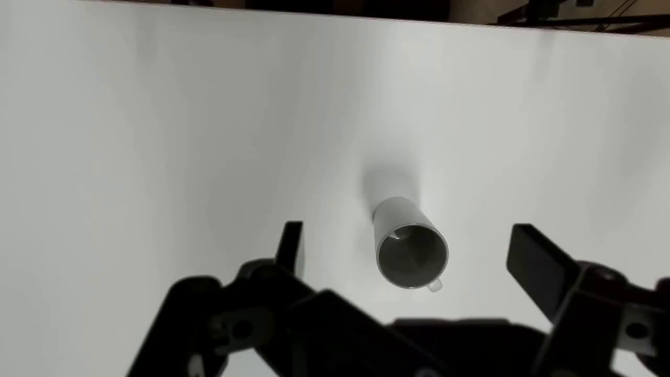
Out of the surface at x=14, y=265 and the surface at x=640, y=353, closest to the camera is the surface at x=640, y=353.
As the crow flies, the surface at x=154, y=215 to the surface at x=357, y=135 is 31.8 cm.
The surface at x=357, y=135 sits 52.7 cm from the camera.
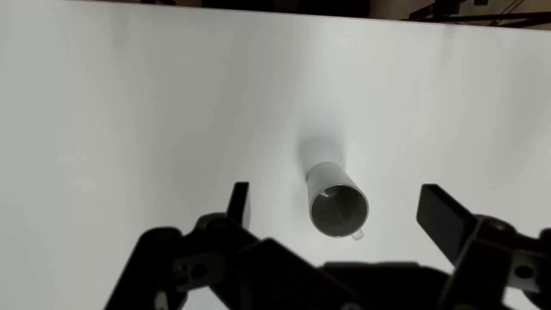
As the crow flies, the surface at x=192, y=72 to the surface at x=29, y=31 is 25.2 cm.
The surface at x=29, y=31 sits 48.8 cm from the camera.
